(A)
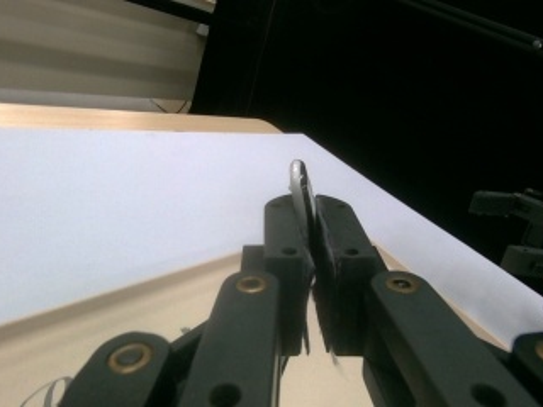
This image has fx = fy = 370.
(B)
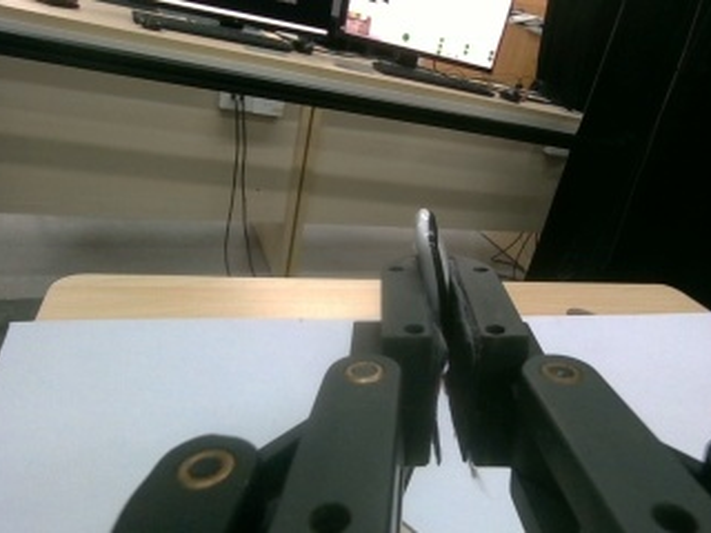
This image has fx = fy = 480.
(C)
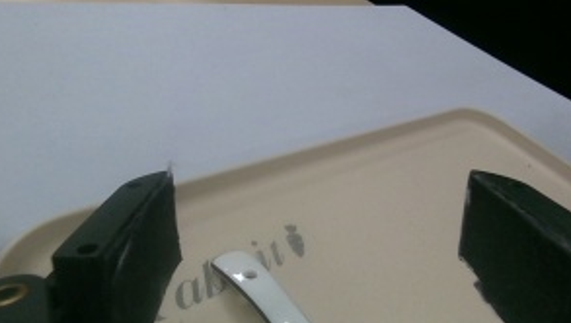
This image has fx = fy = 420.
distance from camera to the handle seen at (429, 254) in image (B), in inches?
4.1 in

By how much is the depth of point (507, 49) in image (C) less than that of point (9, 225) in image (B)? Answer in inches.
16.5 in

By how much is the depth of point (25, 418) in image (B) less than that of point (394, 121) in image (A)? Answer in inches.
37.6 in

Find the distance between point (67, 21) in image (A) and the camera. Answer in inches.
49.6 in

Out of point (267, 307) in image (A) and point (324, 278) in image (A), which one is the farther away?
point (324, 278) in image (A)

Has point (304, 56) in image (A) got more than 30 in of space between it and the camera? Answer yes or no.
yes

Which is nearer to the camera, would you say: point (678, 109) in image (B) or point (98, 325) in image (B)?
point (98, 325) in image (B)

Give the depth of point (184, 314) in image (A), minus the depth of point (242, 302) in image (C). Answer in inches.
2.8 in

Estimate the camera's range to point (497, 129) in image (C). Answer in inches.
14.3 in

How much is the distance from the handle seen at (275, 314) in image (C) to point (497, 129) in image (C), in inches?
11.1 in

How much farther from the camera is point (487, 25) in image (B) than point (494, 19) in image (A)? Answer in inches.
24.9 in

